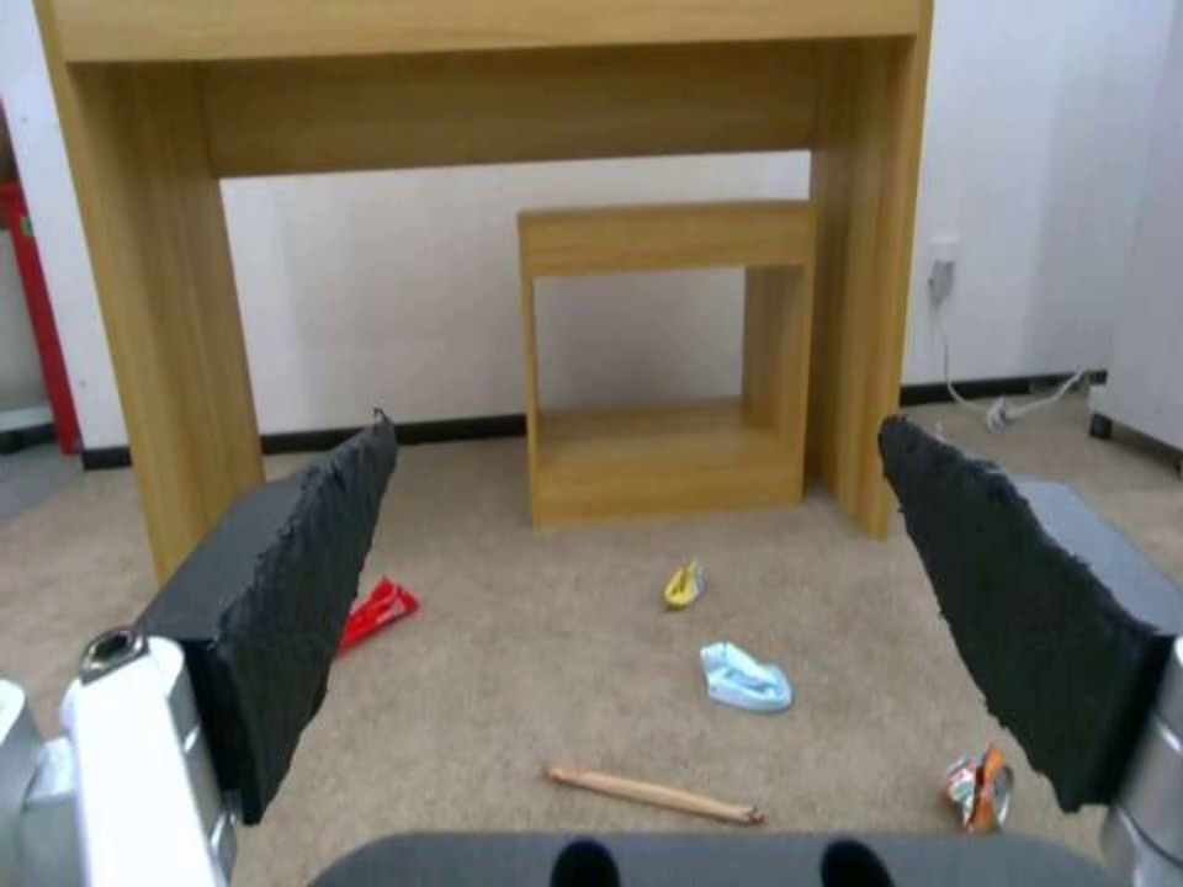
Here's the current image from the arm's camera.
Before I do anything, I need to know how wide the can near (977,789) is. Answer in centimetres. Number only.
7
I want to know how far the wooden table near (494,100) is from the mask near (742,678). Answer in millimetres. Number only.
994
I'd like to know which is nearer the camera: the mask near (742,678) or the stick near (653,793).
stick
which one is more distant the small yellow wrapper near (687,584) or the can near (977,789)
small yellow wrapper
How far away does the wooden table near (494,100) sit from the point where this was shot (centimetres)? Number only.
124
